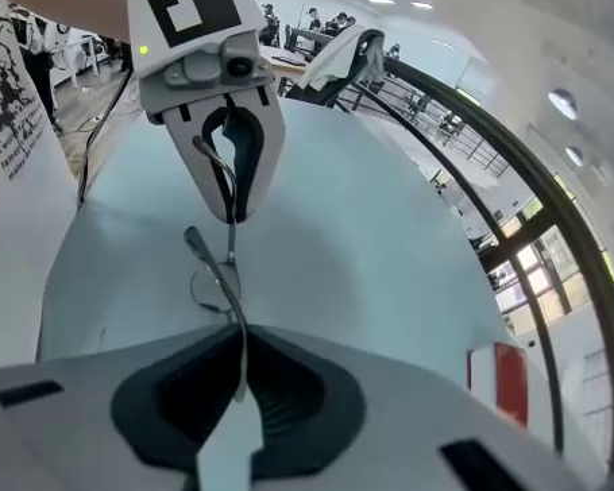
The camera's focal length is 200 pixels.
In this photo, does the point at (154, 333) lie less than 300 millimeters from the point the shot was taken from?
[a] Yes [b] No
[a] Yes
dist the point at (154, 333) to the point at (393, 65)?
[a] 926 millimeters [b] 1832 millimeters [c] 1302 millimeters [d] 658 millimeters
[c] 1302 millimeters
Report the point-to-point distance between the point at (294, 248) and the point at (88, 127).
[a] 1932 millimeters [b] 632 millimeters [c] 3379 millimeters [d] 1105 millimeters
[a] 1932 millimeters
How much is the distance from the point at (142, 176) to the point at (207, 62)?
[a] 420 millimeters [b] 237 millimeters
[b] 237 millimeters
